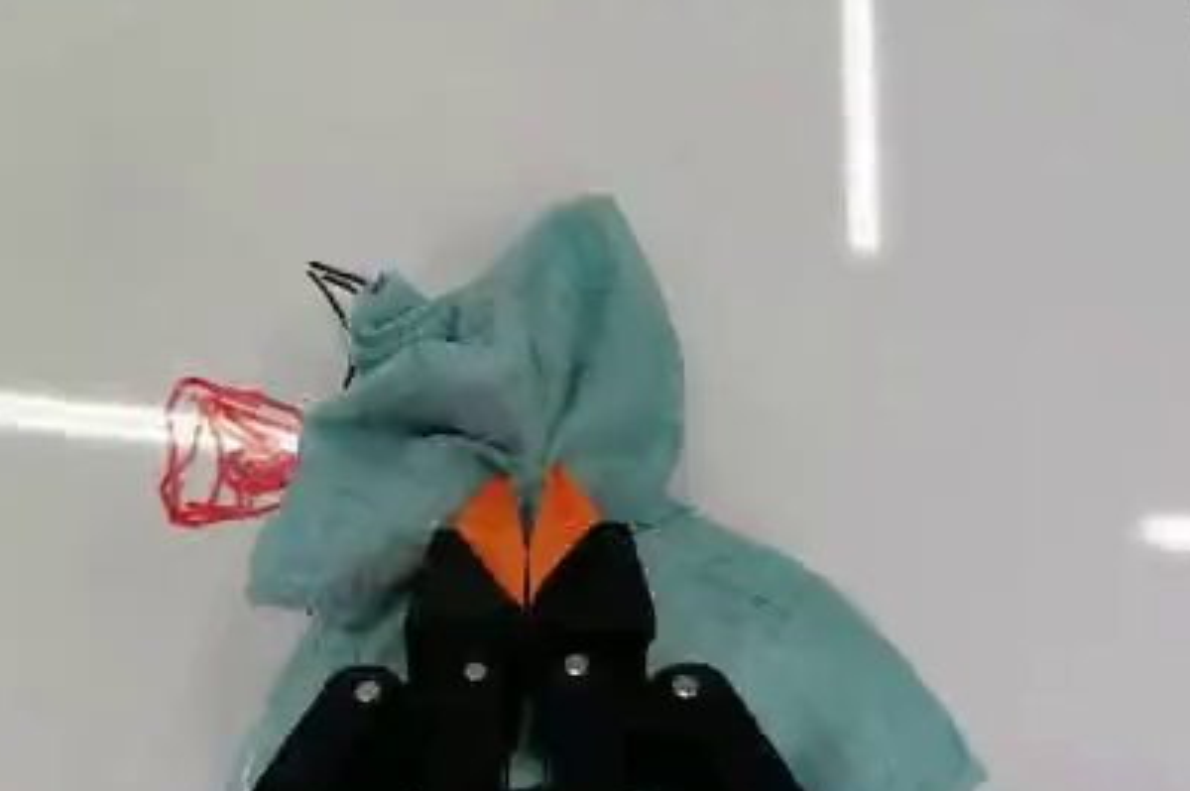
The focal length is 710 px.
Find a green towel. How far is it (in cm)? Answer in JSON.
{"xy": [536, 367], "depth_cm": 20.6}
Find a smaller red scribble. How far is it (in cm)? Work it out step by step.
Location: (233, 435)
Opposite edges: (226, 519), (236, 389)
Size in pixels = sqrt((236 - 226)^2 + (519 - 389)^2) = 130 px
Actual size: about 4.2 cm
Distance from the camera = focal length * actual size / size in pixels = 710 * 4.2 / 130 = 22.9 cm
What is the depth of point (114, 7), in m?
0.270
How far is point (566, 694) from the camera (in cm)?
12.3
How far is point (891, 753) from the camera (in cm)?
19.8
